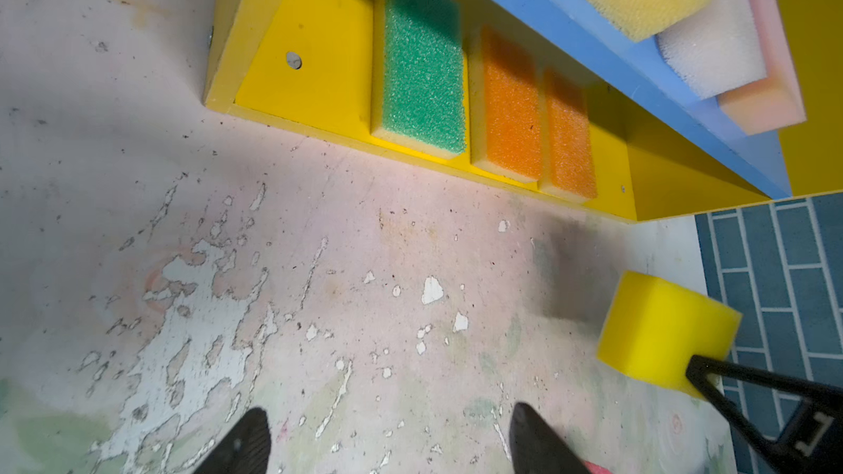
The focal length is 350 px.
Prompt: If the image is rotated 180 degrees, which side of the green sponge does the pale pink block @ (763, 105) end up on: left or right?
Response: left

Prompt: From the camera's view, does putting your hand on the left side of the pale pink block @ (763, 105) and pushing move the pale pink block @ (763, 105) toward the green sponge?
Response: no

